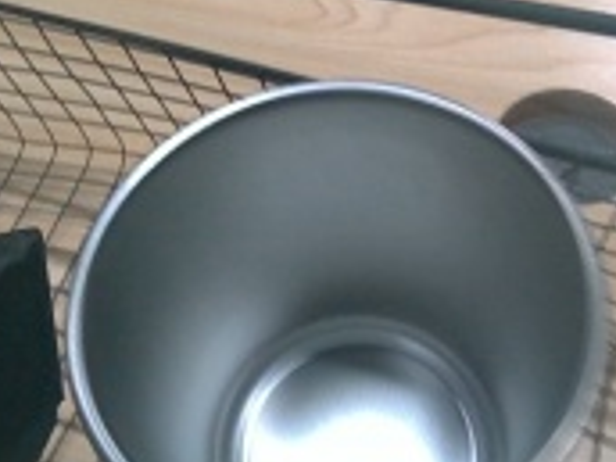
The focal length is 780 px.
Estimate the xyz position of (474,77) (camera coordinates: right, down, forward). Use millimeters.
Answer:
(61, -56, 280)

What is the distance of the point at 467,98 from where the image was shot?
0.901ft

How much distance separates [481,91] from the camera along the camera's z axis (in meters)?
0.28

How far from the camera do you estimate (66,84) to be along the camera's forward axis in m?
0.30

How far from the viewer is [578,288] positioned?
122 millimetres

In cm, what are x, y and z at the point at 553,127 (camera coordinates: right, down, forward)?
(8.5, -3.6, 26.3)

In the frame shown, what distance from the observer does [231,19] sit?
0.31 meters

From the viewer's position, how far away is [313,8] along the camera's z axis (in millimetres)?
307

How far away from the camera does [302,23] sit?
11.96 inches

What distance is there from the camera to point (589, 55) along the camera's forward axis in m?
0.28

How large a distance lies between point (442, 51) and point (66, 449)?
186 mm

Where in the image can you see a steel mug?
[334,320]
